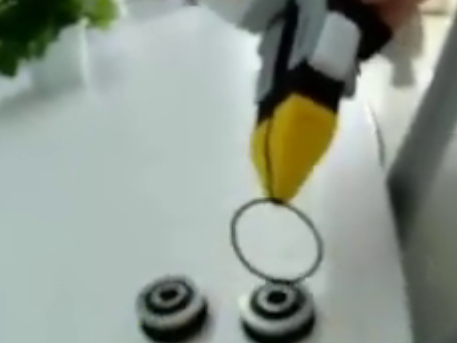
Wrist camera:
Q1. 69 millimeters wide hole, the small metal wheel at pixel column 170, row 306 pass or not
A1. Yes

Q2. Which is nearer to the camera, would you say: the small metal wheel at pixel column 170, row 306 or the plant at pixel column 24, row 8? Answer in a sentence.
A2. Of the two, the small metal wheel at pixel column 170, row 306 and the plant at pixel column 24, row 8, the one nearest the camera is the small metal wheel.

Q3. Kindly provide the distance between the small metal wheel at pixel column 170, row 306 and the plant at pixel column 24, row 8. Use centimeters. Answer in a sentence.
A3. From the small metal wheel at pixel column 170, row 306 to the plant at pixel column 24, row 8 it is 73.9 centimeters.

